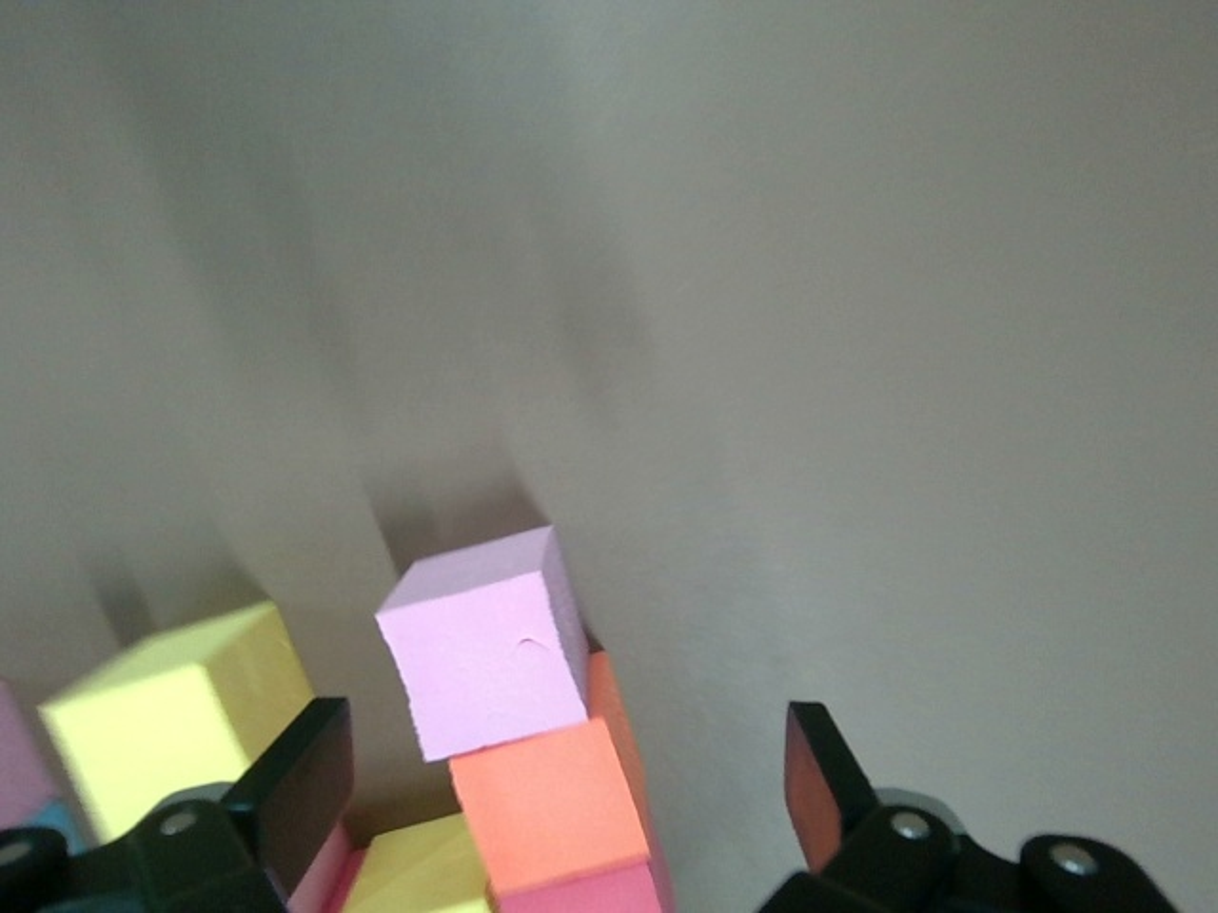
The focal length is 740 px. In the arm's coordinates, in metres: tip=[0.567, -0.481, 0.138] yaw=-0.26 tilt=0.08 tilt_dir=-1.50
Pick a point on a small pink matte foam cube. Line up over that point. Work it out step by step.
Small pink matte foam cube: at (484, 636)
Where the gripper would land: (581, 551)
Offset right in the picture ≈ -0.031 m
Offset up in the picture ≈ -0.009 m
Picture right, in the arm's axes = (cos(yaw), sin(yaw)) = (cos(-0.26), sin(-0.26)) = (0.966, -0.257)
Picture up, in the arm's axes = (-sin(yaw), cos(yaw)) = (0.257, 0.966)
Move = offset right * picture right + offset up * picture up = -0.031 * (0.966, -0.257) + (-0.009) * (0.257, 0.966) = (-0.032, -0.001) m
Goal = tip + move = (0.567, -0.481) + (-0.032, -0.001) = (0.535, -0.482) m
Length of the move = sqrt((-0.032)^2 + (-0.001)^2) = 0.032 m
Lined up to begin with (within 0.02 m)? 0.032 >= 0.02, so no
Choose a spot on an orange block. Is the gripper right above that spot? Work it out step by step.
Orange block: at (552, 807)
Where the gripper would land: (581, 551)
Offset right in the picture ≈ -0.010 m
Offset up in the picture ≈ -0.075 m
Picture right, in the arm's axes = (cos(yaw), sin(yaw)) = (cos(-0.26), sin(-0.26)) = (0.966, -0.257)
Picture up, in the arm's axes = (-sin(yaw), cos(yaw)) = (0.257, 0.966)
Move = offset right * picture right + offset up * picture up = -0.010 * (0.966, -0.257) + (-0.075) * (0.257, 0.966) = (-0.029, -0.070) m
Goal = tip + move = (0.567, -0.481) + (-0.029, -0.070) = (0.538, -0.551) m
Length of the move = sqrt((-0.029)^2 + (-0.070)^2) = 0.076 m
Lined up (within 0.02 m)? 0.076 >= 0.02, so no
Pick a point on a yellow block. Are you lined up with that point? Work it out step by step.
Yellow block: at (183, 708)
Where the gripper would land: (581, 551)
Offset right in the picture ≈ -0.140 m
Offset up in the picture ≈ -0.037 m
Picture right, in the arm's axes = (cos(yaw), sin(yaw)) = (cos(-0.26), sin(-0.26)) = (0.966, -0.257)
Picture up, in the arm's axes = (-sin(yaw), cos(yaw)) = (0.257, 0.966)
Move = offset right * picture right + offset up * picture up = -0.140 * (0.966, -0.257) + (-0.037) * (0.257, 0.966) = (-0.145, 0.000) m
Goal = tip + move = (0.567, -0.481) + (-0.145, 0.000) = (0.422, -0.481) m
Length of the move = sqrt((-0.145)^2 + 0.000^2) = 0.145 m
Lined up (within 0.02 m)? 0.145 >= 0.02, so no
